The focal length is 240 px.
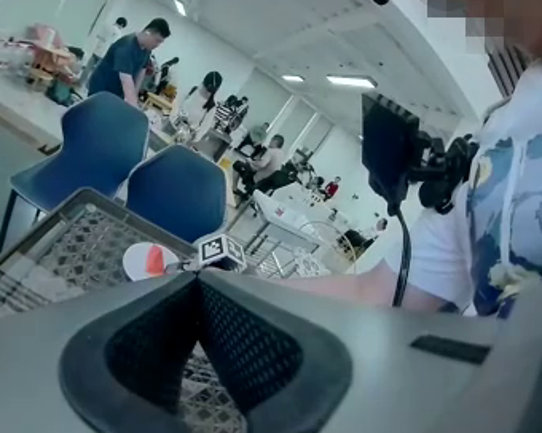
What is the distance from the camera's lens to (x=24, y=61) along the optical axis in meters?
1.725

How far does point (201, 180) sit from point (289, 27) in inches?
135.10

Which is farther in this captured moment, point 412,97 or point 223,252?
point 412,97

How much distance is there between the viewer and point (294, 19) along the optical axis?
8.995 ft

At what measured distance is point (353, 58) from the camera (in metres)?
3.001

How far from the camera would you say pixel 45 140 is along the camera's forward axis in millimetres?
1472

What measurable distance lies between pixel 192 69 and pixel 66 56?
8.811 feet

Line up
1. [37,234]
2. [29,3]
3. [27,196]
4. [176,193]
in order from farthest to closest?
[29,3] → [176,193] → [27,196] → [37,234]

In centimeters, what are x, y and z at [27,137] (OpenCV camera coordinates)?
(-205.3, -57.5, 130.4)

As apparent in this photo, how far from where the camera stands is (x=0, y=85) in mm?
1394

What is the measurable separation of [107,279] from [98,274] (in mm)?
24

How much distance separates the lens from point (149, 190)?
90.8 cm

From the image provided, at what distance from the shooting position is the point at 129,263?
521 mm

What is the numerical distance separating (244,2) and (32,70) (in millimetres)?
3411

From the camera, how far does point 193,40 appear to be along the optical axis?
4.013 meters

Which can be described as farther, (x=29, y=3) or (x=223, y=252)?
(x=29, y=3)

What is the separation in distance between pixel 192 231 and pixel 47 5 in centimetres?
445.7

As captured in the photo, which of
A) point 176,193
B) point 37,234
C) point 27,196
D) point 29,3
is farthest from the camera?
point 29,3

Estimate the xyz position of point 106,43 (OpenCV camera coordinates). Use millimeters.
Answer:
(-2698, -2922, 2742)

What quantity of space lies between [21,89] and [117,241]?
331.0 centimetres

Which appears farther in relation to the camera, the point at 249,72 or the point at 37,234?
the point at 249,72

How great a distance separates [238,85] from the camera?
463.5cm

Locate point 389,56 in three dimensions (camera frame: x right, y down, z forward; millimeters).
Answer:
(1503, -1717, 2440)
